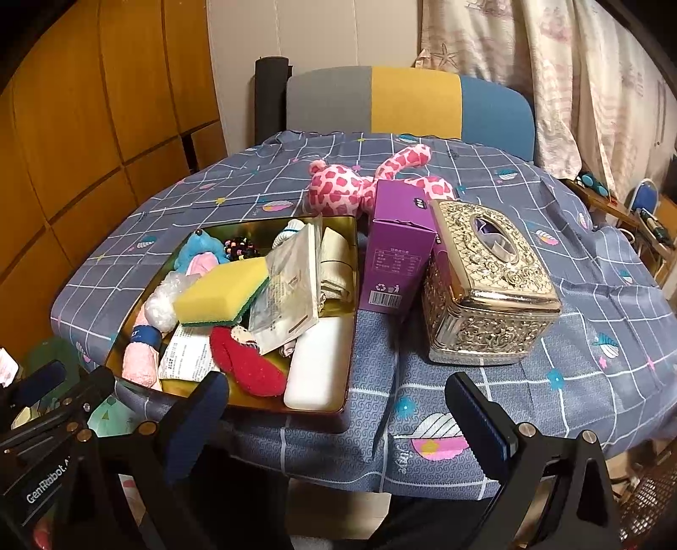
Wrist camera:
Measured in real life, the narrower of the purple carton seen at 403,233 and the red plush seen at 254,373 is the red plush.
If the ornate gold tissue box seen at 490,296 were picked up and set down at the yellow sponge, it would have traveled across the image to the left.
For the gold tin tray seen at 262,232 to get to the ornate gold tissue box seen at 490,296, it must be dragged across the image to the right.
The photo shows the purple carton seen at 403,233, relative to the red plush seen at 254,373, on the right.
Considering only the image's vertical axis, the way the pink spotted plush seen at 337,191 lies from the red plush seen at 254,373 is up.
